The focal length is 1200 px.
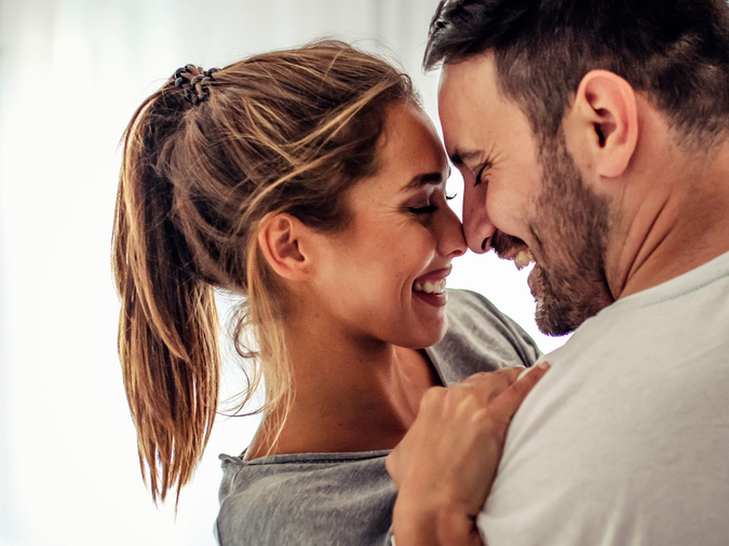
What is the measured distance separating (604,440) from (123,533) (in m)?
2.28

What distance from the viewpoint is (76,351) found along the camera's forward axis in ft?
9.26

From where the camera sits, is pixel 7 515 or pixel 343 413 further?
pixel 7 515

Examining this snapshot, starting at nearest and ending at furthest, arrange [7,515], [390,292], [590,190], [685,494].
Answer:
[685,494] → [590,190] → [390,292] → [7,515]

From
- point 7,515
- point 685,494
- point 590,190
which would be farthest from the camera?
point 7,515

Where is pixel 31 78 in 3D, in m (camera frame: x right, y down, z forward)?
(-0.73, -0.43, 2.84)

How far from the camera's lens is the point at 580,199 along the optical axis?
1012mm

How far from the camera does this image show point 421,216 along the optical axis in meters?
1.29

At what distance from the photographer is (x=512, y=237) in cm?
113

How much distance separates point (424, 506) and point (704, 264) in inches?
10.8

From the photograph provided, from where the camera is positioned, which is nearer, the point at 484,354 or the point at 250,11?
the point at 484,354

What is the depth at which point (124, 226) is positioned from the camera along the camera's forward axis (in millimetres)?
1451

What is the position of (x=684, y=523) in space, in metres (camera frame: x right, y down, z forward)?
(0.21, 0.16, 0.76)

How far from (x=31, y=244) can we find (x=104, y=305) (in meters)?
0.20

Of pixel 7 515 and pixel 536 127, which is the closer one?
pixel 536 127

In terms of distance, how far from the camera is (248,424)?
297cm

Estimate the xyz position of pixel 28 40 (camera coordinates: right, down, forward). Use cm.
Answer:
(-74, -52, 285)

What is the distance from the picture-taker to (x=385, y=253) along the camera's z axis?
1.27 metres

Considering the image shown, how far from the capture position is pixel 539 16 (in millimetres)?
1016

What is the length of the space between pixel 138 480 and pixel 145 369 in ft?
4.89

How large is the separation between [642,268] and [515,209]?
0.45ft

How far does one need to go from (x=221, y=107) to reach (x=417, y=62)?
6.32 feet

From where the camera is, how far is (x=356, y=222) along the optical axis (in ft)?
4.18
